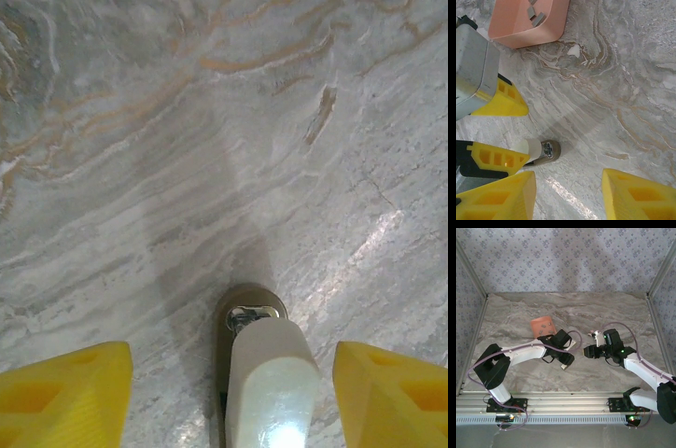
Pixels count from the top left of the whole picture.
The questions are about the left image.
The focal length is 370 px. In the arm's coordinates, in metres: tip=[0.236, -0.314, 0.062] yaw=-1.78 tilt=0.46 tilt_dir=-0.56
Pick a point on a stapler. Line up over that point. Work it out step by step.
Stapler: pixel (265, 373)
Going straight down, the gripper lands at: (228, 352)
Error right in the picture ≈ 0.008 m
Error up in the picture ≈ -0.002 m
Picture right, in the arm's axes = (cos(yaw), sin(yaw)) = (cos(-1.78), sin(-1.78)) = (-0.208, -0.978)
Picture up, in the arm's axes = (-sin(yaw), cos(yaw)) = (0.978, -0.208)
Move = error right × picture right + error up × picture up = 0.008 × (-0.208, -0.978) + (-0.002) × (0.978, -0.208) = (-0.004, -0.007) m
Goal = tip + move = (0.236, -0.314) + (-0.004, -0.007) = (0.232, -0.321) m
Distance to move = √((-0.004)² + (-0.007)²) = 0.008 m
Already lined up (within 0.02 m)? 0.008 < 0.02, so yes
